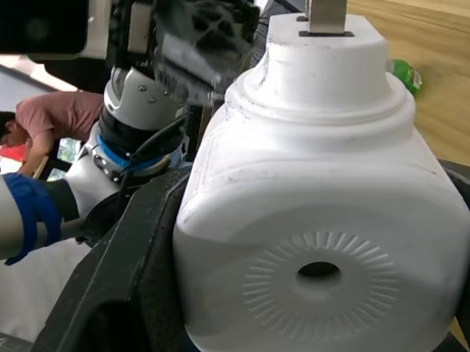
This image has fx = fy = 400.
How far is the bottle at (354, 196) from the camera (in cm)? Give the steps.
Physical size ~ 4.9 cm
Opposite edges: (184, 196), (460, 196)
Size in pixels = 460 - 184 = 276 px
Distance from the camera = focal length * physical size / size in pixels = 400 * 4.9 / 276 = 7.1 cm
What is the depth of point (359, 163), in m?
0.07
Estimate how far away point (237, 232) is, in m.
0.07
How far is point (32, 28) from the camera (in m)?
0.15
